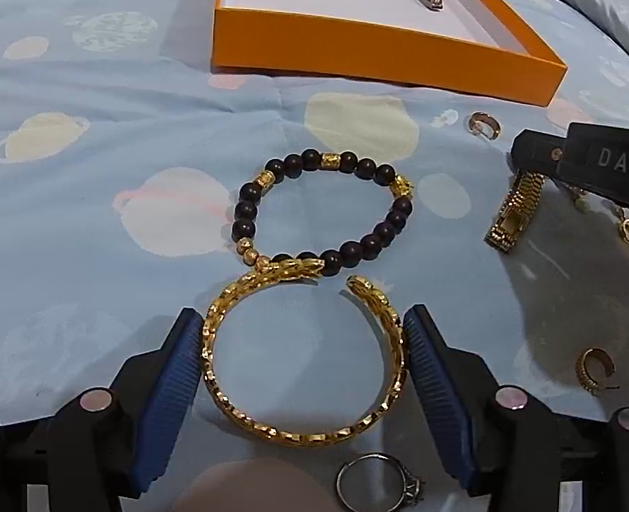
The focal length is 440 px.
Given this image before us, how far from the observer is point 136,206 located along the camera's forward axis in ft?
0.48

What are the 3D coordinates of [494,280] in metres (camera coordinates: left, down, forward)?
(-0.068, 0.011, 0.157)

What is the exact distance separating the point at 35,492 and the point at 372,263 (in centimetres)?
13.2

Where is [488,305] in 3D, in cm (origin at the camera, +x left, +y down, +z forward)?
(-6.3, 1.9, 15.0)

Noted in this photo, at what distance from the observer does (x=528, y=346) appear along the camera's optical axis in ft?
0.47

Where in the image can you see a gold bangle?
(230, 399)

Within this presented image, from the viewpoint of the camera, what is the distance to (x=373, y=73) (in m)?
0.21

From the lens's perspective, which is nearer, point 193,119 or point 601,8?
point 193,119

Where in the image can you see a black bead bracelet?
(322, 208)

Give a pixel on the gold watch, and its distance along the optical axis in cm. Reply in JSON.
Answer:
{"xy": [513, 216], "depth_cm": 17.3}

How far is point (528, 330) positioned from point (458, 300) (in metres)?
0.03

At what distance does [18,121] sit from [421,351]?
19.0 centimetres

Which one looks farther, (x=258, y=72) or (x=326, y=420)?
(x=258, y=72)

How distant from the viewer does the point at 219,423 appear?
0.11 meters

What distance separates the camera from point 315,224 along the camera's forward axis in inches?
6.22

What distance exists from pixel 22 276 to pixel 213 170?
0.271ft

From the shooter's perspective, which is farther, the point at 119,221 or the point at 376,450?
the point at 119,221

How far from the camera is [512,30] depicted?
261 millimetres

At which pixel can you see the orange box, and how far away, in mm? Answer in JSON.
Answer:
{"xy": [372, 60], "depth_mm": 203}

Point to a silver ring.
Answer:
[375, 484]

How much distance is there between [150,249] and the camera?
0.14 meters

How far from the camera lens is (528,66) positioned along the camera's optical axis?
21.2 cm
